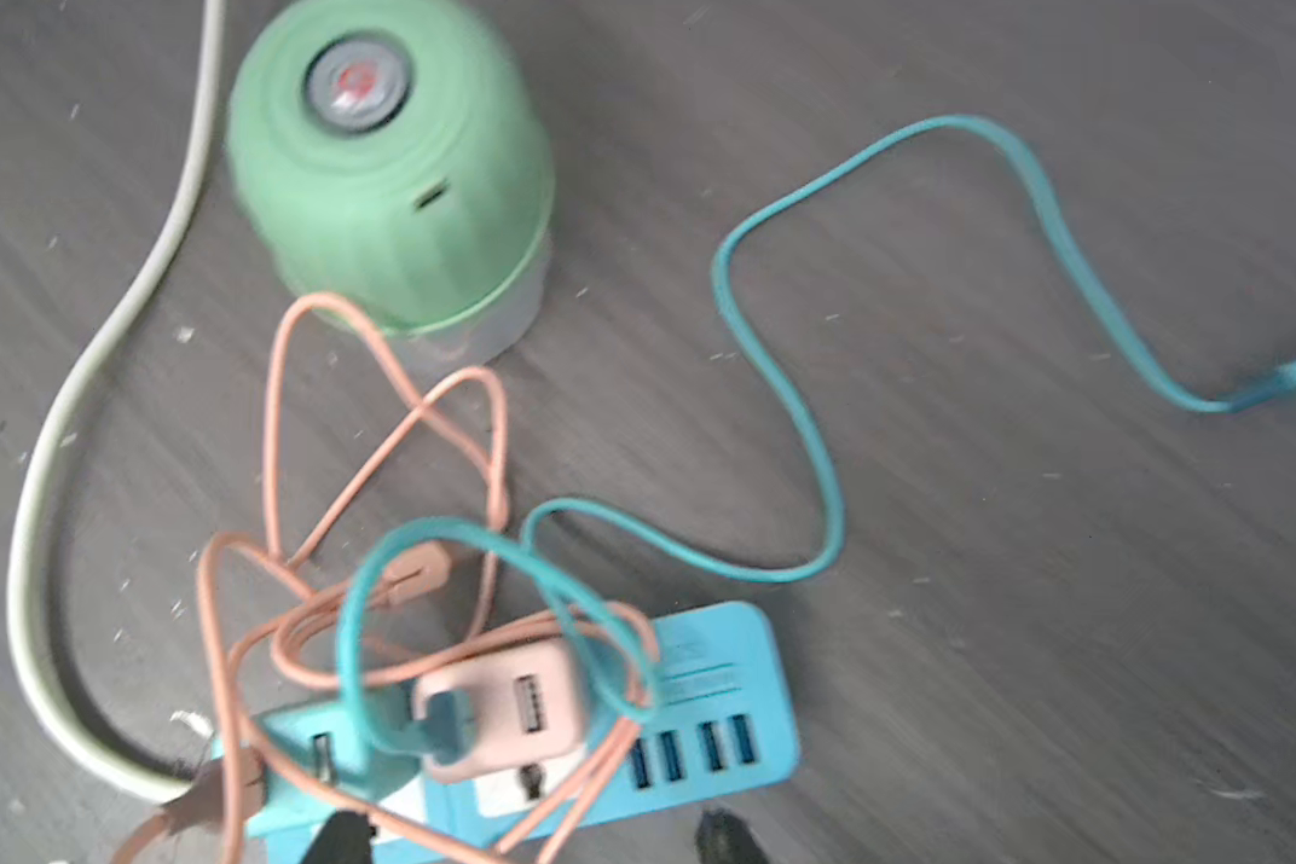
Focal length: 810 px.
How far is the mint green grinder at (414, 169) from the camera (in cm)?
21.6
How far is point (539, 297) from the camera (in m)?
0.293
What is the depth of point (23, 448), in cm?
30.9
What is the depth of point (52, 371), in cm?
31.7
